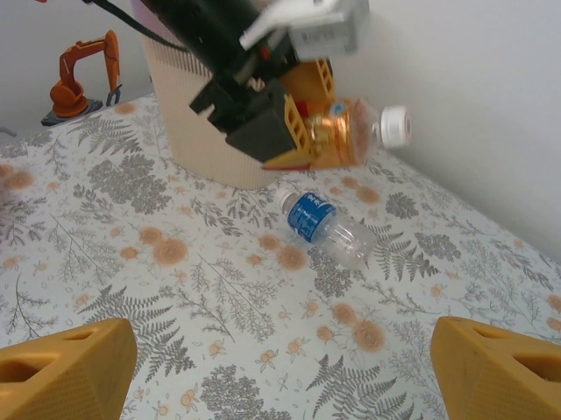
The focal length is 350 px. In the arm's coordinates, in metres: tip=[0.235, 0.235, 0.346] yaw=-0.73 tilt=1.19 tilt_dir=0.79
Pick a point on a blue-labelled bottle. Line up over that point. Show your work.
Blue-labelled bottle: at (327, 226)
Where the gripper would land: below the picture
Gap right in the picture ≈ 0.093 m
Gap up in the picture ≈ 0.267 m
Picture right, in the arm's axes = (cos(yaw), sin(yaw)) = (cos(-0.73), sin(-0.73)) = (0.745, -0.667)
Picture up, in the arm's axes = (-sin(yaw), cos(yaw)) = (0.667, 0.745)
Move = gap right * picture right + gap up * picture up = 0.093 * (0.745, -0.667) + 0.267 * (0.667, 0.745) = (0.247, 0.137) m
Target = tip + move = (0.235, 0.235) + (0.247, 0.137) = (0.482, 0.372) m
Distance to move = sqrt(0.247^2 + 0.137^2) = 0.282 m
Already lined up (within 0.02 m)? 0.282 >= 0.02, so no
